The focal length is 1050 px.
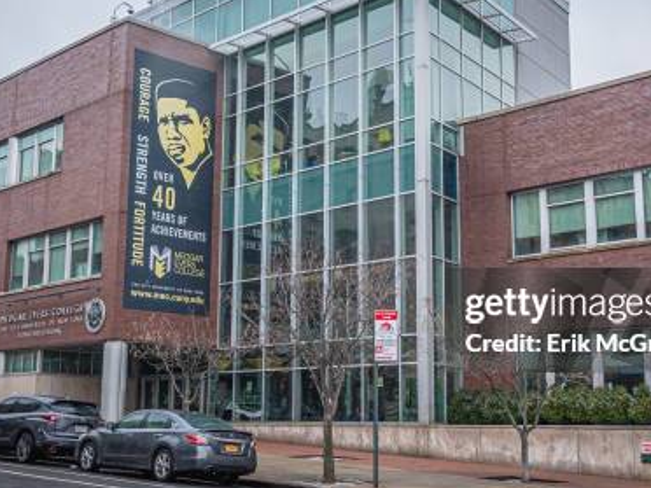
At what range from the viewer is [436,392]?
2866 cm

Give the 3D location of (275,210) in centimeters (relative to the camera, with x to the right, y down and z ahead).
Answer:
(-157, -105, 3318)

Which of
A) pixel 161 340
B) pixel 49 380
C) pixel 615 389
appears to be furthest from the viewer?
pixel 49 380

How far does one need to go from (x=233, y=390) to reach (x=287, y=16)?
1199cm

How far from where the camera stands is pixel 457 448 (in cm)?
2537

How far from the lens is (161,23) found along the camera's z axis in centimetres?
4003

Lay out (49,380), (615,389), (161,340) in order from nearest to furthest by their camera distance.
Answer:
(615,389) < (161,340) < (49,380)

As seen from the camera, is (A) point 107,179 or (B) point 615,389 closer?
(B) point 615,389

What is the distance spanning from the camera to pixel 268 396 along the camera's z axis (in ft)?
105

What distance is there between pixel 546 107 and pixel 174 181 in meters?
12.4

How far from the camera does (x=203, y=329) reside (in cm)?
3395

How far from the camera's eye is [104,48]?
34373mm

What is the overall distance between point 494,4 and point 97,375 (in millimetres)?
18421

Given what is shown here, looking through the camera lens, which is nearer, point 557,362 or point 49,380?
point 557,362

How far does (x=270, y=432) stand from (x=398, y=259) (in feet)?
21.0

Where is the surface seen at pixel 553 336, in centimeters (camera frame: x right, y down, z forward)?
(591, 240, 2717)

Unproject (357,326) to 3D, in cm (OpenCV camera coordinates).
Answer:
(73, 184, 2366)

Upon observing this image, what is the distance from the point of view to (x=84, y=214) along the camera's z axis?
113 ft

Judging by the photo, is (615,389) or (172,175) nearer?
(615,389)

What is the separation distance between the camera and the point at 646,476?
22088 mm

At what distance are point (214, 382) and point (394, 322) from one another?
15.7 m

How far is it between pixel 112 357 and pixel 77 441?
9.61m

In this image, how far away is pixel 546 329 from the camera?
27.3m
